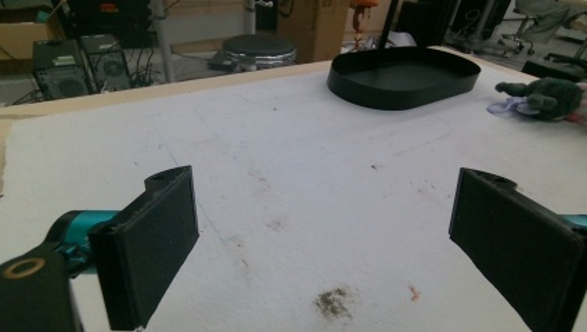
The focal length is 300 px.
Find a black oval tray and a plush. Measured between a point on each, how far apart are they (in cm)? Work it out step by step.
Black oval tray: at (396, 79), depth ~ 52.0 cm
Plush: at (551, 100), depth ~ 40.5 cm
Offset across the image ~ 18.3 cm
Depth offset = 52.0 - 40.5 = 11.5 cm
Distance = sqrt(offset across the image**2 + depth offset**2) = sqrt(18.3**2 + 11.5**2) = 21.6 cm
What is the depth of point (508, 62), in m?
2.99
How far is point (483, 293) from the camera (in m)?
0.20
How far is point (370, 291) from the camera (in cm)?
19.5
